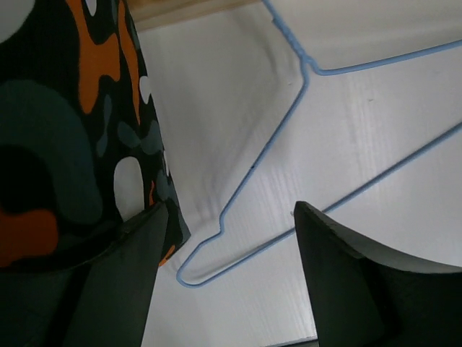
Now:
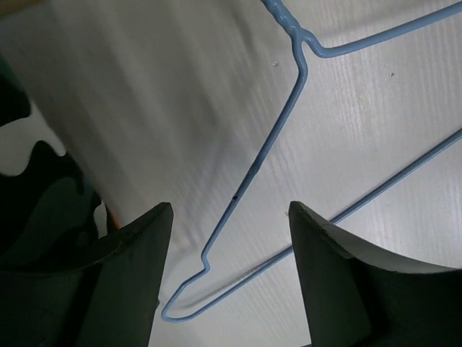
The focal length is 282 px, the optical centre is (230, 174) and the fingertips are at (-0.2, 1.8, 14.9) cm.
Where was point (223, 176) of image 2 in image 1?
[243, 160]
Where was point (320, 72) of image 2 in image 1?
[318, 89]
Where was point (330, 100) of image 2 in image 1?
[325, 112]
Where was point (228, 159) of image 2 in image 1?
[250, 147]
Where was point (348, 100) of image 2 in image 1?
[338, 115]
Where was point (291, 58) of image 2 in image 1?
[299, 73]
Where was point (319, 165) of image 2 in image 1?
[316, 162]
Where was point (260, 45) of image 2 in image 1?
[280, 71]
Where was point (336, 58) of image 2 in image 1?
[329, 77]
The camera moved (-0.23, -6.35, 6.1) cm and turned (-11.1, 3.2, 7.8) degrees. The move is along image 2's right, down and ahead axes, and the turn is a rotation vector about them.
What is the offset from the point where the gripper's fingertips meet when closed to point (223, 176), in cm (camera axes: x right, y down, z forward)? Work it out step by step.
In image 1: (243, 160)
Lens distortion: small
Corrected for the turn = (243, 160) rotated by (11.1, -3.2, -7.8) degrees = (222, 104)
Shift in y = 104 − 176 = -72 px
Pixels from centre = 104 − 174 = -70 px
Depth = (focal length × move down − pixels from centre × move ahead) / shift = (282 × (-6.35) − (-70) × 6.1) / (-72) = (-1790.7 − (-427)) / (-72) = -1363.7 / (-72) = 18.9 cm
Right of the camera = (x − centre x) × depth / focal length = (223 − 230) × 18.9 / 282 = -0.5 cm
Down from the camera = (y − centre y) × depth / focal length = (176 − 174) × 18.9 / 282 = 0.1 cm
Offset = (right, down, depth) − fingertips = (-0.5, 0.1, 18.9) − (-0.2, 1.8, 14.9) = (-0.3, -1.7, 4.0) cm
Between the fingers? no
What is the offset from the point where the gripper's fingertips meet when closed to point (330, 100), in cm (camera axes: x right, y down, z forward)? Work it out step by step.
In image 1: (325, 112)
Lens distortion: small
Corrected for the turn = (325, 112) rotated by (11.1, -3.2, -7.8) degrees = (300, 41)
Shift in y = 41 − 100 = -59 px
Pixels from centre = 41 − 174 = -133 px
Depth = (focal length × move down − pixels from centre × move ahead) / shift = (282 × (-6.35) − (-133) × 6.1) / (-59) = (-1790.7 − (-811.3)) / (-59) = -979.4 / (-59) = 16.6 cm
Right of the camera = (x − centre x) × depth / focal length = (330 − 230) × 16.6 / 282 = 5.9 cm
Down from the camera = (y − centre y) × depth / focal length = (100 − 174) × 16.6 / 282 = -4.4 cm
Offset = (right, down, depth) − fingertips = (5.9, -4.4, 16.6) − (-0.2, 1.8, 14.9) = (6.1, -6.2, 1.7) cm
Between the fingers? no
